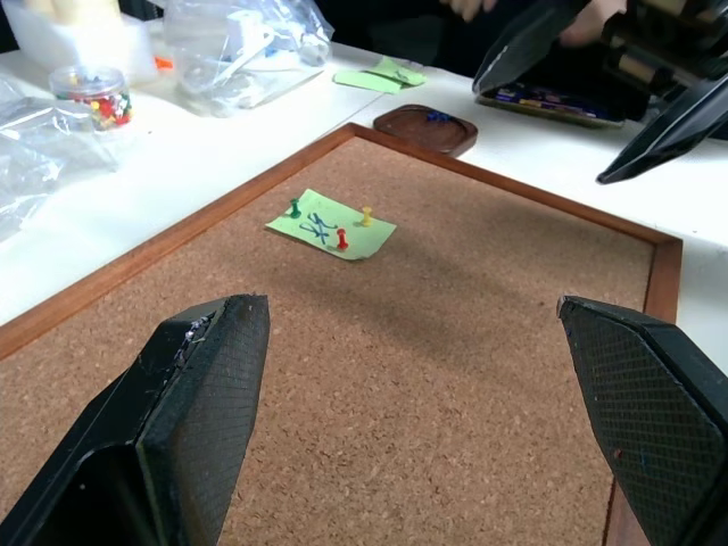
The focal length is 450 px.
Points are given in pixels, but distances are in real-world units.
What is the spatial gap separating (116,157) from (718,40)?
0.395 meters

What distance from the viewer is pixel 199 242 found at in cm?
28.1

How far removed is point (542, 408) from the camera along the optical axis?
0.699 ft

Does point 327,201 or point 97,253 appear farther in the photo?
point 327,201

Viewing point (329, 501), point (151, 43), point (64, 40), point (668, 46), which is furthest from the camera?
point (151, 43)

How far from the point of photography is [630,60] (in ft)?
0.716

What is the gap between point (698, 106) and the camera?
173 mm

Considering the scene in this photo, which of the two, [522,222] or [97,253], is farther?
[522,222]

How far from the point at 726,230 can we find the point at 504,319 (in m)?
0.248

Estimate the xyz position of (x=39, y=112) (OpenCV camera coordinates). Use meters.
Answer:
(-0.273, -0.138, 0.371)

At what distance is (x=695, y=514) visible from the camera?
60 millimetres

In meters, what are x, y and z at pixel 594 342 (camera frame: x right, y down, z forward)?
(0.046, 0.014, 0.089)

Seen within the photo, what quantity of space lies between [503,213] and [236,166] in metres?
0.218

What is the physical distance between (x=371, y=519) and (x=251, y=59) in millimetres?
431

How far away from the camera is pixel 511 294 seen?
0.891 feet

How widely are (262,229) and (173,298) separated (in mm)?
78

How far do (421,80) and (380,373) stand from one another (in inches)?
17.82

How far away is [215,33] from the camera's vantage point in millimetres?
430

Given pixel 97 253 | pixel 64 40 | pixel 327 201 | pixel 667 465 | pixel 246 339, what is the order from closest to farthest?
pixel 667 465
pixel 246 339
pixel 97 253
pixel 327 201
pixel 64 40

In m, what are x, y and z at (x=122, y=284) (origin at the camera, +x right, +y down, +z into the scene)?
(-0.135, 0.005, 0.248)

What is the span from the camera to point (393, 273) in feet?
0.907

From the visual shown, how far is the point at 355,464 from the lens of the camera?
0.608ft

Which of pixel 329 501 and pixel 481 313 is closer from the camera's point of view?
pixel 329 501
